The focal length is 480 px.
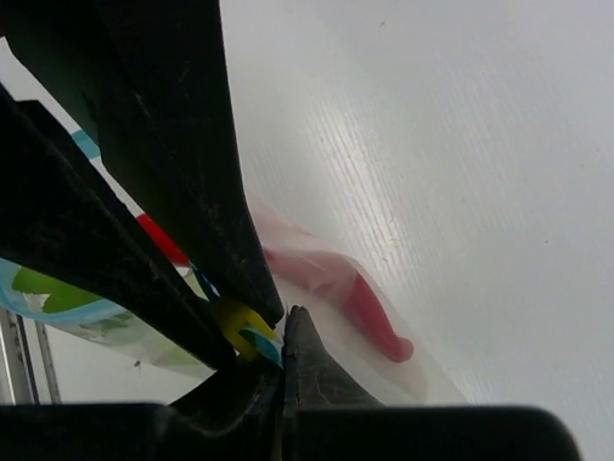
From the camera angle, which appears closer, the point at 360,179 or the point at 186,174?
the point at 186,174

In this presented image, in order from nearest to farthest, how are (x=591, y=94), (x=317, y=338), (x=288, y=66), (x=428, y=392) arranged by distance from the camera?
(x=317, y=338) → (x=428, y=392) → (x=591, y=94) → (x=288, y=66)

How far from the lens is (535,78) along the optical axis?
349mm

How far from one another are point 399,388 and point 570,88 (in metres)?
0.242

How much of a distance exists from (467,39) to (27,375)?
1.406 ft

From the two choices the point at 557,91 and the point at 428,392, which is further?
the point at 557,91

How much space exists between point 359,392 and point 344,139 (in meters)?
0.300

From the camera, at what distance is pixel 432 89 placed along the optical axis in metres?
0.362

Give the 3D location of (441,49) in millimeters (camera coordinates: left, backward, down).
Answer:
(-102, -369, -136)

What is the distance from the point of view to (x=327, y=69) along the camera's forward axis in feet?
1.257

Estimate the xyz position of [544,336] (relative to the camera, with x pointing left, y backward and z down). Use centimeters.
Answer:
(-15.4, -30.6, 6.9)

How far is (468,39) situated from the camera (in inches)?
14.42

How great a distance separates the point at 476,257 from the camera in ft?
1.073

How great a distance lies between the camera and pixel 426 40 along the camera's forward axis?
14.68 inches

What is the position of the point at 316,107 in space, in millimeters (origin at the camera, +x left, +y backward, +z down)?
(-8, -377, -94)

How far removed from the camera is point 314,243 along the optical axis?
351 mm

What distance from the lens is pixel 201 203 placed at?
7.9 centimetres

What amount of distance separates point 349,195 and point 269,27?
16.0 cm

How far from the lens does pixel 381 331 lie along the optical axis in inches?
12.67

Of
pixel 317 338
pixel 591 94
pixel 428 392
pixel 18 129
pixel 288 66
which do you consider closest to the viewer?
pixel 18 129

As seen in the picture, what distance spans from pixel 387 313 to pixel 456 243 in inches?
2.66

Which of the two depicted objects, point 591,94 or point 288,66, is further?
point 288,66

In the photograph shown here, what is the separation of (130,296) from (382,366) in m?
0.265
